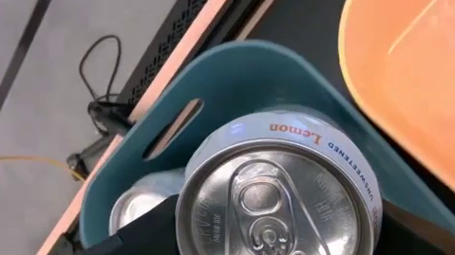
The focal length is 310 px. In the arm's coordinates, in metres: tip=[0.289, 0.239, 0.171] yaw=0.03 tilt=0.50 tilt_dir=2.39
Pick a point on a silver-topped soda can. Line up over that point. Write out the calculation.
Silver-topped soda can: pixel (278, 208)
Spot straight below the gripper: (277, 211)
Error right in the image ≈ 0.006 m
Error up in the image ≈ 0.005 m
Image right, in the arm's axes = (cos(yaw), sin(yaw)) = (cos(0.03), sin(0.03)) = (1.000, 0.030)
Image up, in the arm's axes = (-sin(yaw), cos(yaw)) = (-0.030, 1.000)
Move = error right × image right + error up × image up = 0.006 × (1.000, 0.030) + 0.005 × (-0.030, 1.000) = (0.006, 0.005) m
Target = tip + move = (0.289, 0.239) + (0.006, 0.005) = (0.295, 0.244) m
Distance to move = √(0.006² + 0.005²) = 0.008 m
Already lined up (within 0.02 m)? 0.008 < 0.02, so yes
